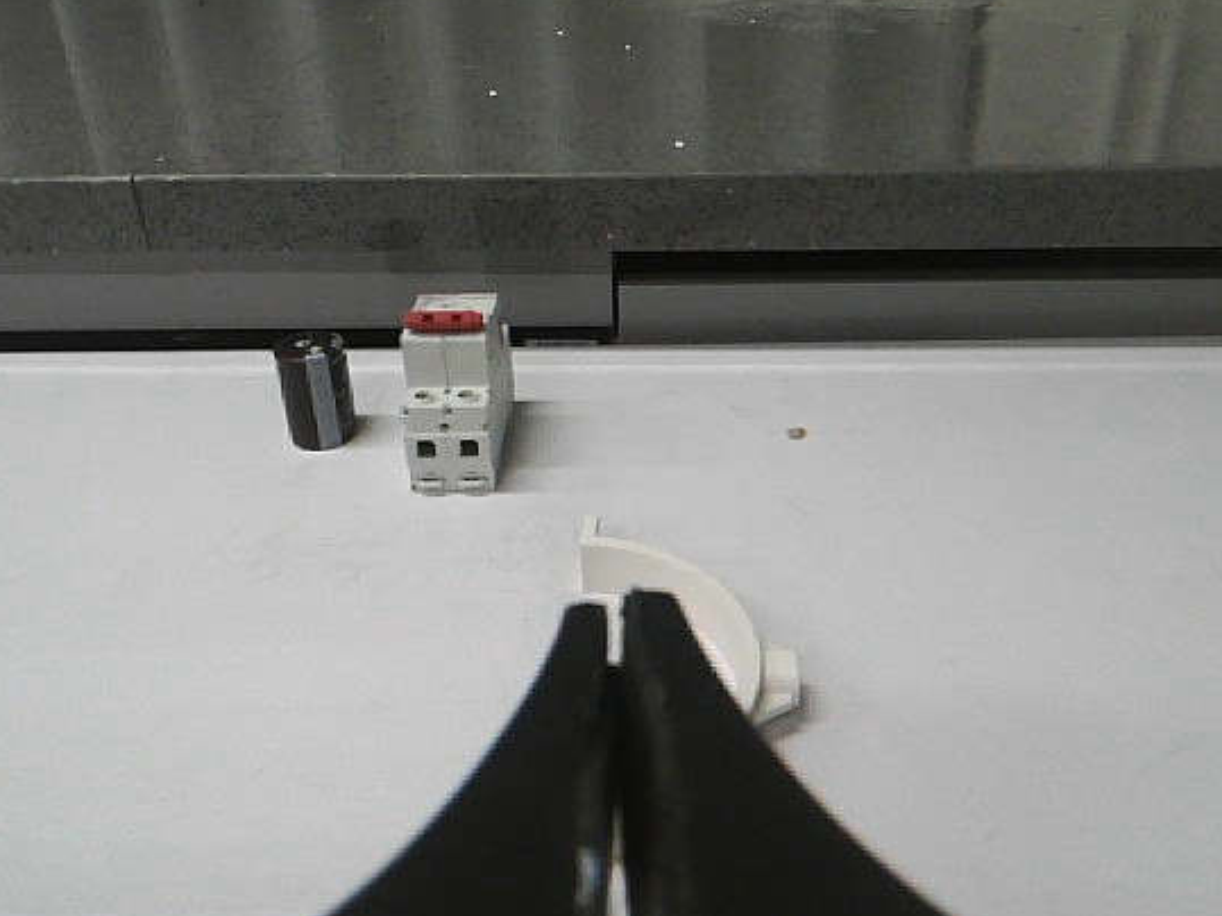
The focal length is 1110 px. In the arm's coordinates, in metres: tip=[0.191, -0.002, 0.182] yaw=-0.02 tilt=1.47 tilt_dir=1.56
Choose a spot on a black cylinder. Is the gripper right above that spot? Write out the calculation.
Black cylinder: pixel (316, 388)
Spot straight below the gripper: below the image
Gap right in the image ≈ -0.145 m
Gap up in the image ≈ 0.341 m
Image right, in the arm's axes = (cos(yaw), sin(yaw)) = (cos(-0.02), sin(-0.02)) = (1.000, -0.020)
Image up, in the arm's axes = (-sin(yaw), cos(yaw)) = (0.020, 1.000)
Move = gap right × image right + gap up × image up = -0.145 × (1.000, -0.020) + 0.341 × (0.020, 1.000) = (-0.138, 0.344) m
Goal = tip + move = (0.191, -0.002) + (-0.138, 0.344) = (0.053, 0.342) m
Distance to move = √((-0.138)² + 0.344²) = 0.371 m
Lined up (within 0.02 m)? 0.371 ≥ 0.02, so no
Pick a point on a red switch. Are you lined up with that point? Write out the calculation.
Red switch: pixel (456, 397)
Spot straight below the gripper: below the image
Gap right in the image ≈ -0.078 m
Gap up in the image ≈ 0.309 m
Image right, in the arm's axes = (cos(yaw), sin(yaw)) = (cos(-0.02), sin(-0.02)) = (1.000, -0.020)
Image up, in the arm's axes = (-sin(yaw), cos(yaw)) = (0.020, 1.000)
Move = gap right × image right + gap up × image up = -0.078 × (1.000, -0.020) + 0.309 × (0.020, 1.000) = (-0.072, 0.311) m
Goal = tip + move = (0.191, -0.002) + (-0.072, 0.311) = (0.119, 0.309) m
Distance to move = √((-0.072)² + 0.311²) = 0.319 m
Lined up (within 0.02 m)? 0.319 ≥ 0.02, so no
